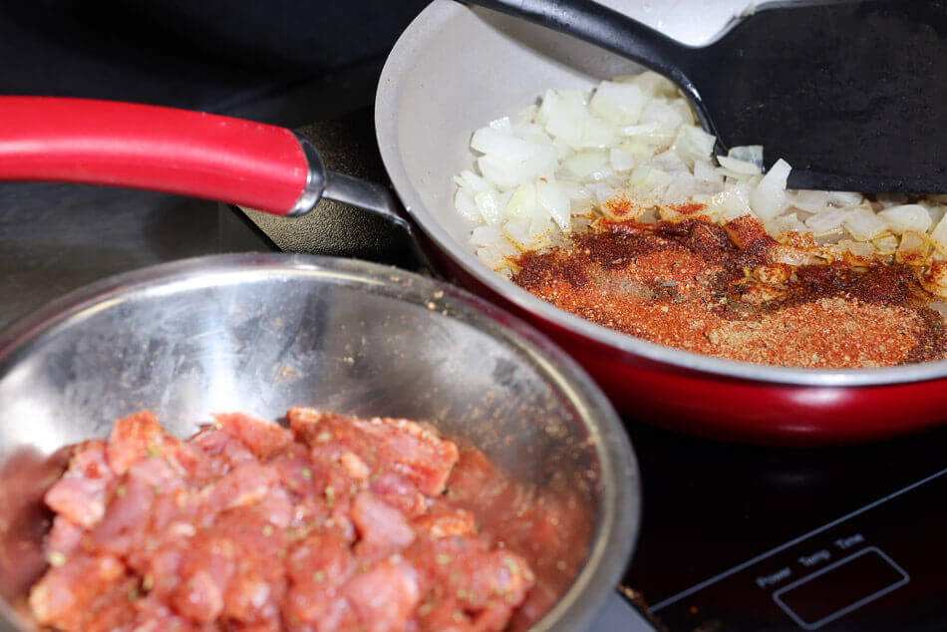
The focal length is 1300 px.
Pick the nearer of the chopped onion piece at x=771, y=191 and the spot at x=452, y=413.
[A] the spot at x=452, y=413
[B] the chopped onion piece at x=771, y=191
[A] the spot at x=452, y=413
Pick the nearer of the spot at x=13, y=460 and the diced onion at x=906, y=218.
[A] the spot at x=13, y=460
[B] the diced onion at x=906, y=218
[A] the spot at x=13, y=460
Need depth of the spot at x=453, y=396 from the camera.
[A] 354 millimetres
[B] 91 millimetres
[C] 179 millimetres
[A] 354 millimetres
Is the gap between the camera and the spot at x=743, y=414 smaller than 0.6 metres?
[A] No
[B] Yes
[B] Yes
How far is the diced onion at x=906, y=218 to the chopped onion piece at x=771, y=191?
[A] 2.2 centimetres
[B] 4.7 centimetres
[B] 4.7 centimetres
